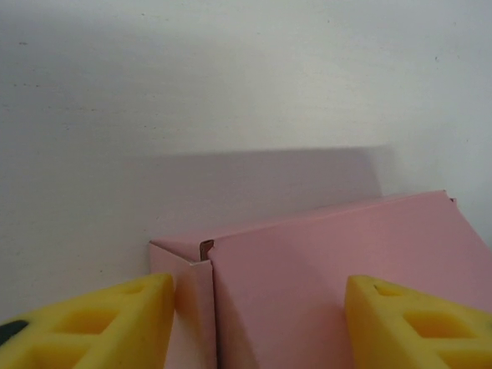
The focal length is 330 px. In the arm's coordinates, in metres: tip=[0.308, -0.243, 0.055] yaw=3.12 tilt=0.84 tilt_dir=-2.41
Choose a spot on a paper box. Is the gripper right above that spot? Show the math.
Paper box: pixel (281, 270)
Going straight down, the gripper lands at: (260, 290)
Gap right in the picture: about 0.004 m
Gap up in the picture: about 0.006 m
Picture right, in the arm's axes = (cos(yaw), sin(yaw)) = (cos(3.12), sin(3.12)) = (-1.000, 0.022)
Picture up, in the arm's axes = (-sin(yaw), cos(yaw)) = (-0.022, -1.000)
Move = gap right * picture right + gap up * picture up = 0.004 * (-1.000, 0.022) + 0.006 * (-0.022, -1.000) = (-0.004, -0.006) m
Target = tip + move = (0.308, -0.243) + (-0.004, -0.006) = (0.304, -0.249) m
Length of the move = sqrt((-0.004)^2 + (-0.006)^2) = 0.007 m
Lined up (within 0.02 m)? 0.007 < 0.02, so yes
